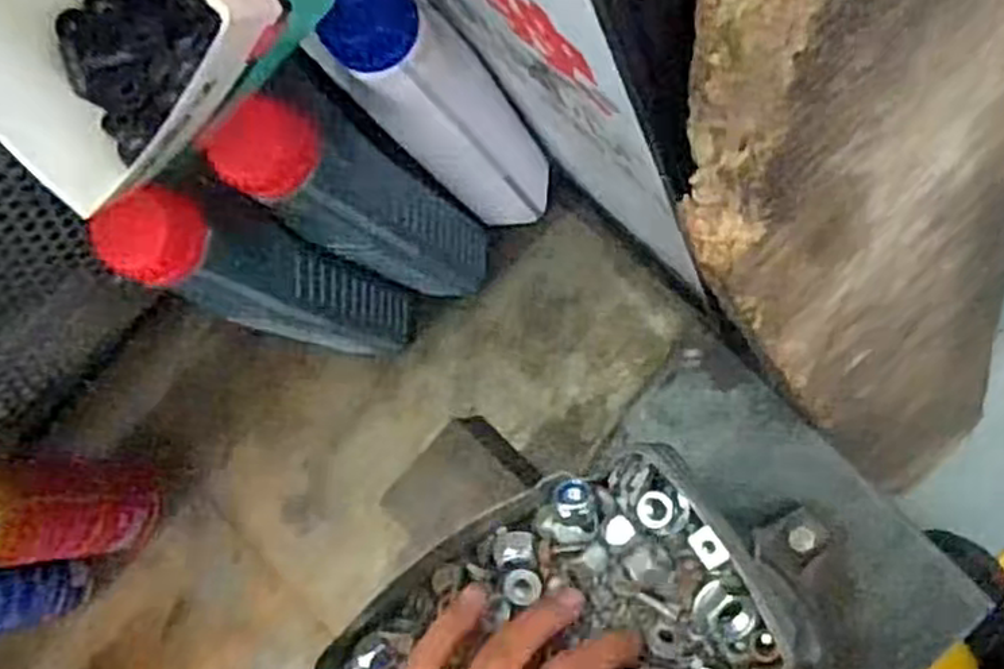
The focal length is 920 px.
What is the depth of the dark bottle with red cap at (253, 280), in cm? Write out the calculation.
Edges: (99, 211), (412, 334)
Physical span: about 19.7 cm
Span in the image = sqrt((412 - 99)^2 + (334 - 211)^2) = 336 px
Distance = focal length * physical span / span in the image = 920 * 19.7 / 336 = 53.9 cm
